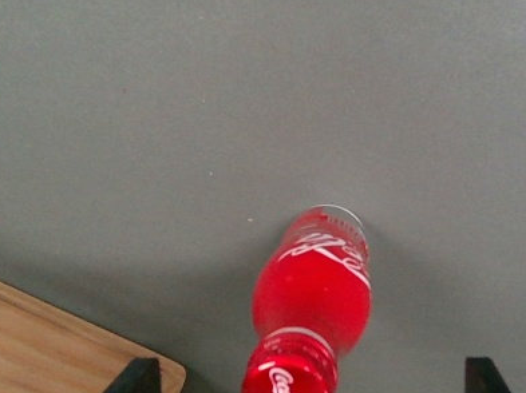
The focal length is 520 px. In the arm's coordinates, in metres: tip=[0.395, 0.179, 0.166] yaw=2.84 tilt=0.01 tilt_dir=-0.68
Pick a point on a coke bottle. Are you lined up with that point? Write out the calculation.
Coke bottle: pixel (311, 296)
Going straight down, the gripper lands at: (309, 355)
Error right in the picture: about -0.003 m
Error up in the picture: about 0.003 m
Picture right, in the arm's axes = (cos(yaw), sin(yaw)) = (cos(2.84), sin(2.84)) = (-0.955, 0.297)
Picture up, in the arm's axes = (-sin(yaw), cos(yaw)) = (-0.297, -0.955)
Move = error right * picture right + error up * picture up = -0.003 * (-0.955, 0.297) + 0.003 * (-0.297, -0.955) = (0.002, -0.004) m
Goal = tip + move = (0.395, 0.179) + (0.002, -0.004) = (0.397, 0.175) m
Distance to move = sqrt(0.002^2 + (-0.004)^2) = 0.004 m
Lined up (within 0.02 m)? 0.004 < 0.02, so yes
